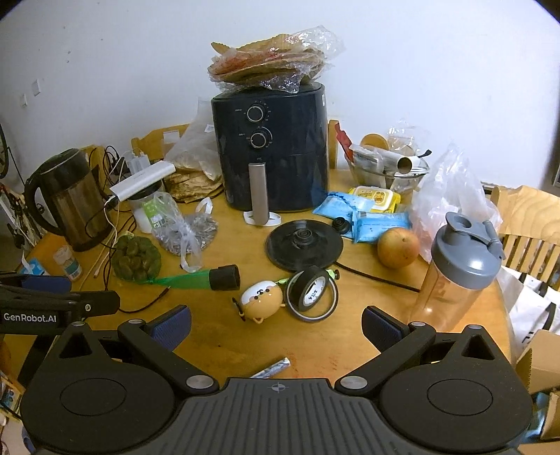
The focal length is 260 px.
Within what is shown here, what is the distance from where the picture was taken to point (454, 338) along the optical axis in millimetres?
74

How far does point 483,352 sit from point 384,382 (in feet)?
0.14

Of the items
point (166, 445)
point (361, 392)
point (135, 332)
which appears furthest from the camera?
point (135, 332)

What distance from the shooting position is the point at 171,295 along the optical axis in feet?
1.33

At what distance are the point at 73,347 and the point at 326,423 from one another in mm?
85

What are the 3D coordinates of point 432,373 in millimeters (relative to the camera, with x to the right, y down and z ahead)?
(39, 34, 55)

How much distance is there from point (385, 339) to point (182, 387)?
0.271ft

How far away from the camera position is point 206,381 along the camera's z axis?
5.7 cm

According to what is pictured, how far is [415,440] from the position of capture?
0.04 metres

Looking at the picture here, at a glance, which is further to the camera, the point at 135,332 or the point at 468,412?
the point at 135,332

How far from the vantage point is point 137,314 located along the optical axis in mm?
373

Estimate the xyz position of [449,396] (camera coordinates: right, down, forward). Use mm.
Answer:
(39, 35, 45)

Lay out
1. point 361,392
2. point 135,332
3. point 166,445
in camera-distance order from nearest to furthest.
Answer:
point 166,445, point 361,392, point 135,332

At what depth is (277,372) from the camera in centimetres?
28.8

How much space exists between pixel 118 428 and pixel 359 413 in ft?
0.17

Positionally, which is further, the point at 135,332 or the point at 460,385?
the point at 135,332

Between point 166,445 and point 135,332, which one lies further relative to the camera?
point 135,332

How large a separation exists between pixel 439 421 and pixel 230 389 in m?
0.05

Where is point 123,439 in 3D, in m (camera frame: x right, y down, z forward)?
(-0.031, 0.037, 0.032)

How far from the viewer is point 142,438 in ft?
0.11

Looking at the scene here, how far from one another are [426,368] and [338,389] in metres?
0.03

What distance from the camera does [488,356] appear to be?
60 mm

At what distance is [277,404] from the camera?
4.9 cm
